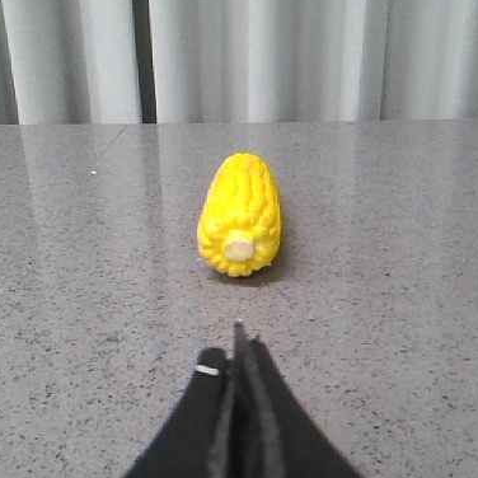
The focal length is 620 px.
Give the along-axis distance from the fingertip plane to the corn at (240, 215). 23.9cm ahead.
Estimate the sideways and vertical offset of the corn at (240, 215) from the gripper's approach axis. It's 0.4cm to the right and 5.1cm down in the gripper's frame.
